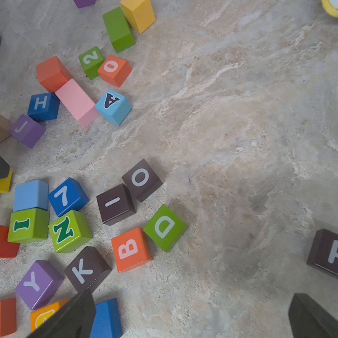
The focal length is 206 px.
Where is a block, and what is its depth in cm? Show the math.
Position in the image: (113, 105)
Edge pixels: (105, 118), (122, 95)
Apparent size = √((122 - 105)² + (118 - 95)²) = 29 px
Actual size ≈ 3.3 cm
Distance from the camera = focal length · actual size / apparent size = 206 · 3.3 / 29 = 23.4 cm
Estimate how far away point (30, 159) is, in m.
0.265
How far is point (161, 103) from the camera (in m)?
0.256
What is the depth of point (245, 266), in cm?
18.5
